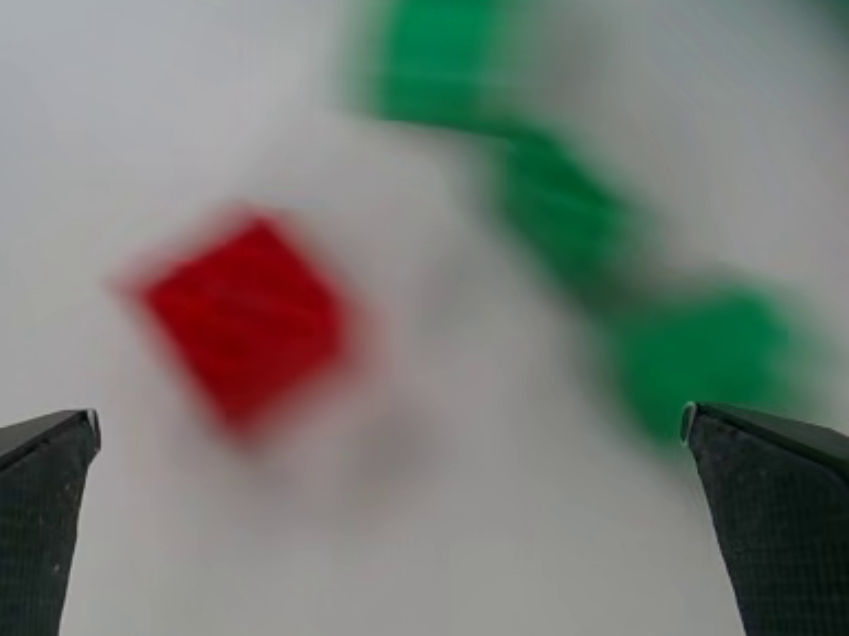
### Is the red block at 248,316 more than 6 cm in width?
No.

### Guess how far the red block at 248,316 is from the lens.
15.8 cm.

